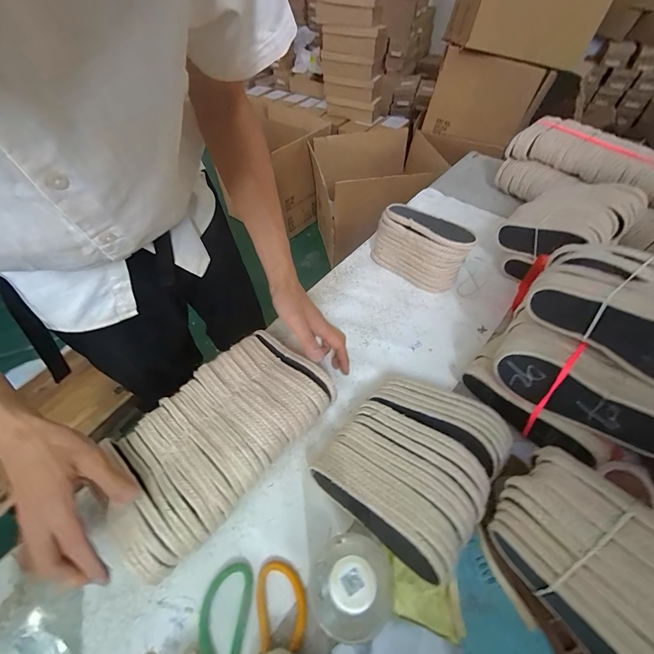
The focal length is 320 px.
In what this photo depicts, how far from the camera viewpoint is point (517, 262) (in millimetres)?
583

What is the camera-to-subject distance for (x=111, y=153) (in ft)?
0.819

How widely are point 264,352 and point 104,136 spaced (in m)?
0.296

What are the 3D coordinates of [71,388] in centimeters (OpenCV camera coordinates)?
(-50.9, 12.3, 64.1)

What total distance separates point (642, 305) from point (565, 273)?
75 millimetres

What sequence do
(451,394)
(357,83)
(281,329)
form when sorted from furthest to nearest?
(357,83) → (281,329) → (451,394)

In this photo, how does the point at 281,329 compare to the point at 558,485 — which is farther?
the point at 281,329

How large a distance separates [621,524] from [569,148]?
0.750 meters

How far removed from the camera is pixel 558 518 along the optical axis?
27.9 centimetres

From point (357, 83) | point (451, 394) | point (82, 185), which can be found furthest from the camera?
point (357, 83)

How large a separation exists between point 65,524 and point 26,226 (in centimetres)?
26.6

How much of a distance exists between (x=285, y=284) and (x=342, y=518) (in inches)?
11.66

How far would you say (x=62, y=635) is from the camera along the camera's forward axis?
318mm

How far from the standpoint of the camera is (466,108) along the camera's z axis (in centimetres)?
136.1

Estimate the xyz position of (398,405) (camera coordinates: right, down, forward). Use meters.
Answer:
(0.090, 0.100, 0.408)

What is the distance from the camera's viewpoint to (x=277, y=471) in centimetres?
42.1

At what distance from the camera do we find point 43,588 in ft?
1.128

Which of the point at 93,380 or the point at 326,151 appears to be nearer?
the point at 93,380

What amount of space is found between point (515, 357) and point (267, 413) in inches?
11.71

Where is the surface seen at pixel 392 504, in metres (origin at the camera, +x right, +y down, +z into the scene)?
(0.065, 0.177, 0.319)

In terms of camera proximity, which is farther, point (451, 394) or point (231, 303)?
point (231, 303)

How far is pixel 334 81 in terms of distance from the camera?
1.501m

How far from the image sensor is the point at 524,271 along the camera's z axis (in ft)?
1.898
